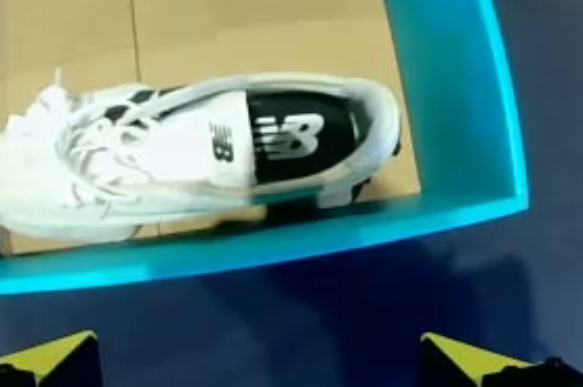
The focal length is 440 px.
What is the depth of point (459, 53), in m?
0.25
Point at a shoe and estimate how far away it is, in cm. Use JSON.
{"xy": [108, 163], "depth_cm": 24.6}
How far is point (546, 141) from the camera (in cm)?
35.6
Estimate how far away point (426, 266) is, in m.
0.35
